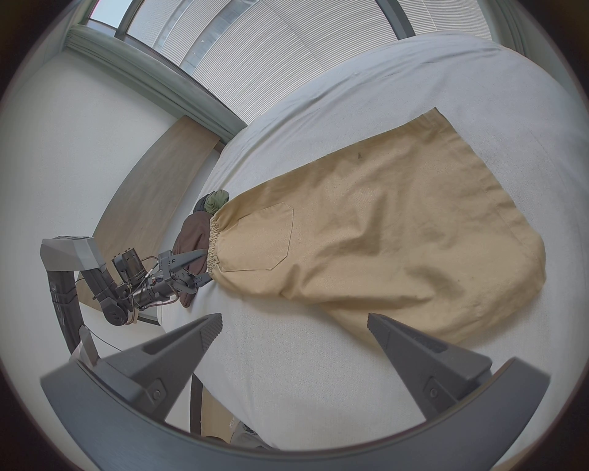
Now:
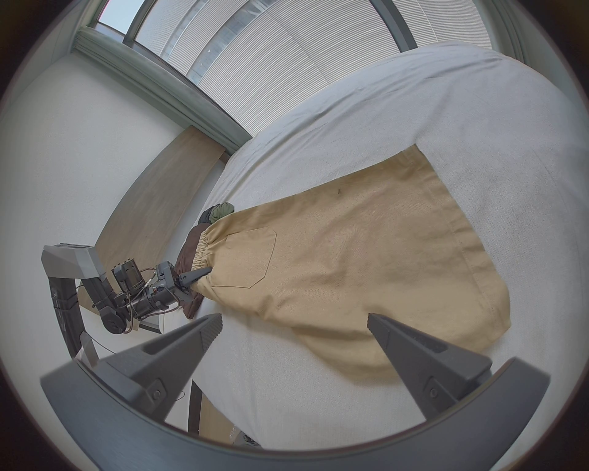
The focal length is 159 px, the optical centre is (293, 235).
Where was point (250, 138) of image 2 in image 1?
[245, 126]
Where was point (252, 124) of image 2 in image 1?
[247, 113]
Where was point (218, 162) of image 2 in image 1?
[213, 151]
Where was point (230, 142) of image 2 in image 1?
[225, 131]
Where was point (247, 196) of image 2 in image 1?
[242, 181]
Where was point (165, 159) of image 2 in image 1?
[159, 150]
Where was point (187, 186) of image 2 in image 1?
[182, 176]
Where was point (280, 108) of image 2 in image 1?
[276, 96]
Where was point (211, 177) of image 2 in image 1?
[206, 166]
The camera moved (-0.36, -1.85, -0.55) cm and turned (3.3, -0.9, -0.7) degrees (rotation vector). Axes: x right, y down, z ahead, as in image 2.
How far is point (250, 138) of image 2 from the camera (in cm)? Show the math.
Same point in image 1: (245, 126)
Lens distortion: too large to triangulate
Depth by eye ≈ 120.2 cm
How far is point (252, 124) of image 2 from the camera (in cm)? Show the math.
Same point in image 1: (247, 113)
Lens distortion: too large to triangulate
Depth by eye ≈ 113.5 cm
